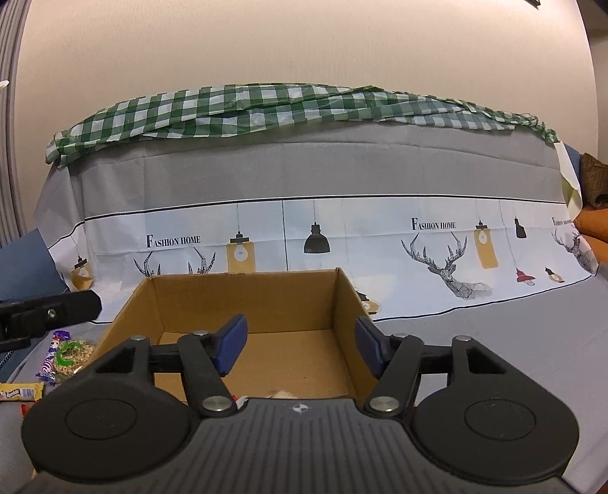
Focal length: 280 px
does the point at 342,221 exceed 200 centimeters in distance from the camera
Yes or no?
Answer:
no
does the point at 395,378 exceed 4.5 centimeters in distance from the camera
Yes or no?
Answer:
yes
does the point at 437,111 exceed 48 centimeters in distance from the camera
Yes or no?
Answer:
yes
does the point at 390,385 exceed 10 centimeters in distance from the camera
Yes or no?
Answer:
no
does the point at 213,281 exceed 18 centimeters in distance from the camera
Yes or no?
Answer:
yes
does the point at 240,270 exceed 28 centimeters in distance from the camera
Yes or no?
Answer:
yes
